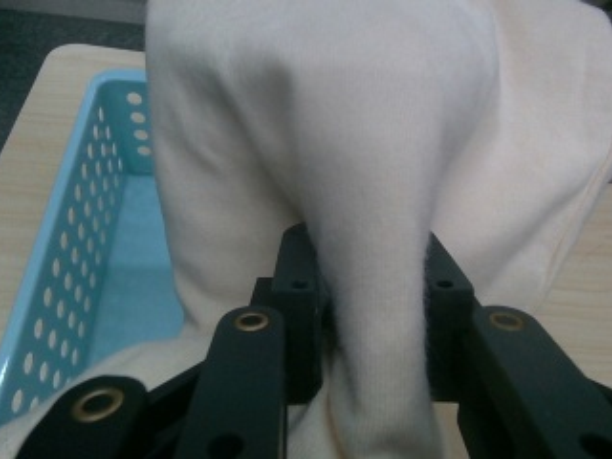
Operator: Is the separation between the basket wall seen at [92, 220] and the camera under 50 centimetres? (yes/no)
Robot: Yes.
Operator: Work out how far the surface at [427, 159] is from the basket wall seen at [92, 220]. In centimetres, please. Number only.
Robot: 22.2
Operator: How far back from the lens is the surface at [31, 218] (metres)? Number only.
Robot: 0.287
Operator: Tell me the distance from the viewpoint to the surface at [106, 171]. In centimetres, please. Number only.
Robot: 26.9
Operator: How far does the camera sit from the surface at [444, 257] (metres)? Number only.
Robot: 0.089
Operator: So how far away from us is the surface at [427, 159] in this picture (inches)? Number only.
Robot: 3.2
